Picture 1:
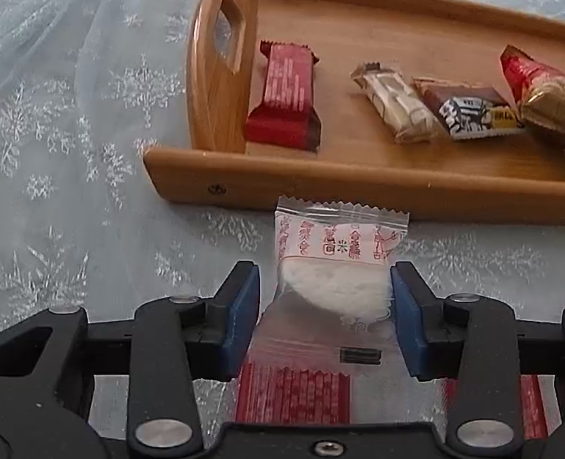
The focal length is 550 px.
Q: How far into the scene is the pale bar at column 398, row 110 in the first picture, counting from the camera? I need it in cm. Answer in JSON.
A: {"result_cm": 28.2}
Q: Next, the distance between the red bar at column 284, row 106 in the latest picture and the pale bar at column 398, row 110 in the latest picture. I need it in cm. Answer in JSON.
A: {"result_cm": 6.2}
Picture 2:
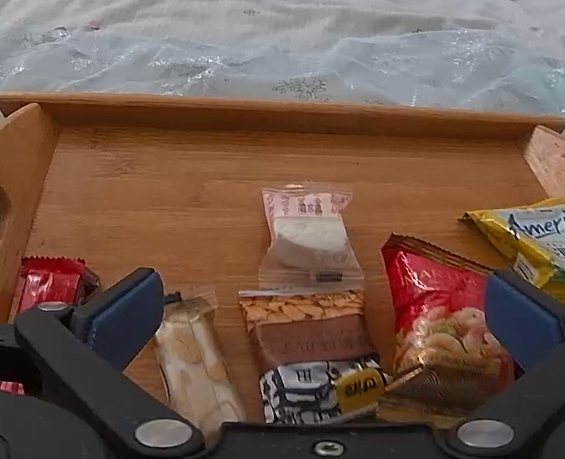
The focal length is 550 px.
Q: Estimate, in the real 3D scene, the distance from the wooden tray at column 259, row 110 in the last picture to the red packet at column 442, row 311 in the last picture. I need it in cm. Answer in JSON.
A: {"result_cm": 17.2}
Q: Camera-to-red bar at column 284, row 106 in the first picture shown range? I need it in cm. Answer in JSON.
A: {"result_cm": 27.1}
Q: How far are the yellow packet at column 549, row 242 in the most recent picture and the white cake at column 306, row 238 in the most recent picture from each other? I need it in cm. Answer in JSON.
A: {"result_cm": 12.4}
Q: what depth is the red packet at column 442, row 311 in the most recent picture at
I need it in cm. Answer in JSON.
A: {"result_cm": 20.1}
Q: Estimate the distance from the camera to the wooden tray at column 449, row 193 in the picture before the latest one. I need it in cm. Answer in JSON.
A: {"result_cm": 23.8}
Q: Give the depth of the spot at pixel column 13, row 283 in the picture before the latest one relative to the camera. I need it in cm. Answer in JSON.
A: {"result_cm": 19.4}
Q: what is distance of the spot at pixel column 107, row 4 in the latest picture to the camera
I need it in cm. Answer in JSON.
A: {"result_cm": 44.2}
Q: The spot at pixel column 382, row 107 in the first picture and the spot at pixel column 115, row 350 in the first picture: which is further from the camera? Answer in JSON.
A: {"result": "spot at pixel column 382, row 107 in the first picture"}
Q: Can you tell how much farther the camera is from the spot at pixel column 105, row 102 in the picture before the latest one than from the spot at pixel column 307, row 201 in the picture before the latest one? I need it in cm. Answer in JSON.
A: {"result_cm": 5.8}
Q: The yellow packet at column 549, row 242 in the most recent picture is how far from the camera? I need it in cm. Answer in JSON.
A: {"result_cm": 25.6}
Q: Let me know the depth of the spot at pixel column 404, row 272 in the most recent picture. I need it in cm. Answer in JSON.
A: {"result_cm": 22.5}
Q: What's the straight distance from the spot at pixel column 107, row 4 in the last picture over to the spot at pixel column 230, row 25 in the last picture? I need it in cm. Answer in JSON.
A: {"result_cm": 11.8}
